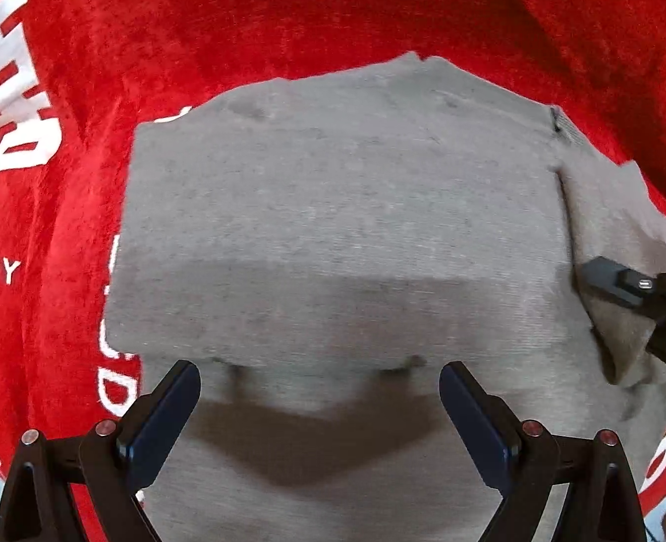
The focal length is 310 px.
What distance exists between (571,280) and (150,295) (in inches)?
10.13

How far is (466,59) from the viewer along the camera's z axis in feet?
0.62

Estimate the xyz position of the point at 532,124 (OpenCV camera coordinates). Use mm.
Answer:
(165, -120, 191)

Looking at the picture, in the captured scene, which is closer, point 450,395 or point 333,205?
point 450,395

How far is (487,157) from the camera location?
7.02 inches

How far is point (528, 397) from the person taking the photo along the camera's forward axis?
0.14 m

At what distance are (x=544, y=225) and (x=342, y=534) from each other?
0.22 meters

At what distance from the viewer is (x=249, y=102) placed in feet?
0.60

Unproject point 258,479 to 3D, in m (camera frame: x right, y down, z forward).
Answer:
(-0.036, 0.105, 0.125)

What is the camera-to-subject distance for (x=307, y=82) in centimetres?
19.0

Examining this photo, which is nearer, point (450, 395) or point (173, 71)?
point (450, 395)

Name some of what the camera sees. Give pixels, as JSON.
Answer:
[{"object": "red blanket", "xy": [266, 3]}]

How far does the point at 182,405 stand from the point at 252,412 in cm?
5.0

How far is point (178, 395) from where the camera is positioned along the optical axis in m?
0.09

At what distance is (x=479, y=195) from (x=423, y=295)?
75mm

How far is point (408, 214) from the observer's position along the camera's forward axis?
0.540 feet

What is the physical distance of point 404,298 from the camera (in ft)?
0.50
